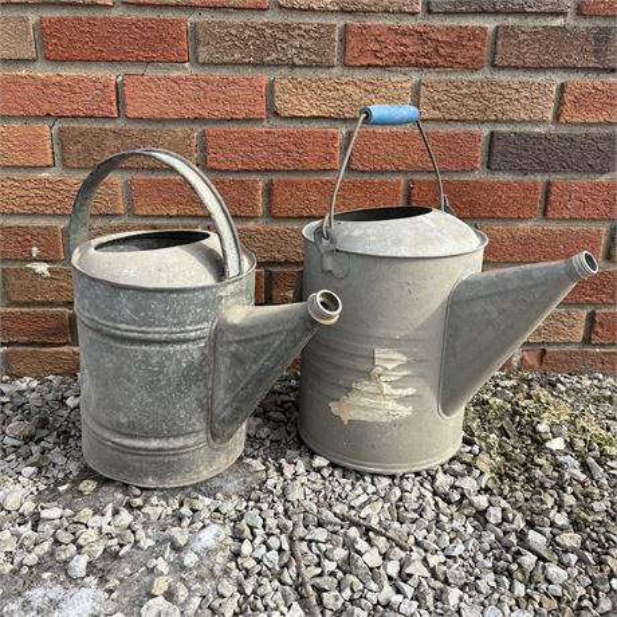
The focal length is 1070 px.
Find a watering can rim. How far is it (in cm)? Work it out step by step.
Position in the image: (156, 287)
Edges: (71, 256), (255, 268)
Size in pixels = sqrt((255 - 71)^2 + (268 - 256)^2) = 184 px
Physical size: about 22.9 cm
Depth = focal length * physical size / size in pixels = 1070 * 22.9 / 184 = 133.2 cm
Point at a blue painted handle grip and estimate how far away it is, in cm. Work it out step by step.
Position in the image: (390, 114)
Edges: (360, 111), (419, 114)
Size in pixels = sqrt((419 - 360)^2 + (114 - 111)^2) = 59 px
Physical size: about 7.3 cm
Depth = focal length * physical size / size in pixels = 1070 * 7.3 / 59 = 132.4 cm
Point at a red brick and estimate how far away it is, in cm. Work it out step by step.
Position in the image: (114, 39)
Edges: (43, 38), (185, 40)
Size in pixels = sqrt((185 - 43)^2 + (40 - 38)^2) = 142 px
Physical size: about 19.0 cm
Depth = focal length * physical size / size in pixels = 1070 * 19.0 / 142 = 143.2 cm
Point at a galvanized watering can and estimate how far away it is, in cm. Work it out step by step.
Position in the image: (409, 326)
Edges: (361, 468), (417, 111)
Size in pixels = sqrt((417 - 361)^2 + (468 - 111)^2) = 361 px
Physical size: about 44.4 cm
Depth = focal length * physical size / size in pixels = 1070 * 44.4 / 361 = 131.6 cm
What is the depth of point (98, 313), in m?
1.261
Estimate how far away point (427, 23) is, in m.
1.449
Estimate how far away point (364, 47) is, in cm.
144.9
